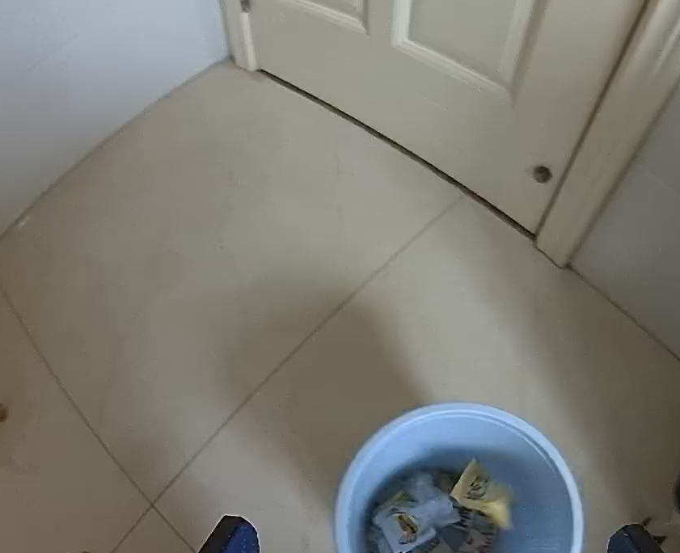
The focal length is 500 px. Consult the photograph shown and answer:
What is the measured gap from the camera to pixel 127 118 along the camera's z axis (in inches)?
33.98

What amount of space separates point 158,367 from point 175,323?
0.066 meters

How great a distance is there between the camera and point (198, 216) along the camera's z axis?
0.762m

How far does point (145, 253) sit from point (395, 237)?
0.379 m

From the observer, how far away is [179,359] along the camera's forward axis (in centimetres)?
65.5

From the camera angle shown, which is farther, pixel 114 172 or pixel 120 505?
pixel 114 172

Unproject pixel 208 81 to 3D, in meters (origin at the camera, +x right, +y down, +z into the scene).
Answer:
(-0.265, -0.388, 0.915)

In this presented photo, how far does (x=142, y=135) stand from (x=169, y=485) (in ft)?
2.016

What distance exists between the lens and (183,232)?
75.0 cm

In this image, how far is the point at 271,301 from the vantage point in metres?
0.684

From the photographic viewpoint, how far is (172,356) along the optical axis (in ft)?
2.156

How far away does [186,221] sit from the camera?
760mm

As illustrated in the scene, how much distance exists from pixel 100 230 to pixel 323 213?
374 millimetres

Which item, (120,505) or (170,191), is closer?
(120,505)

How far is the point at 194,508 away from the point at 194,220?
1.380 ft

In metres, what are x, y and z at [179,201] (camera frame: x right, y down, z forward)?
(-0.258, -0.126, 0.778)

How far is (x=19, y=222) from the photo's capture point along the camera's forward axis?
0.803 m

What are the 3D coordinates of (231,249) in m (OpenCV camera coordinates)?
(-0.159, -0.043, 0.729)

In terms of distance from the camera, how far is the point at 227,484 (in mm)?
570

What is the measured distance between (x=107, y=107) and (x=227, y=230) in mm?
362

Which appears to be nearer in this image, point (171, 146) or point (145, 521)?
point (145, 521)
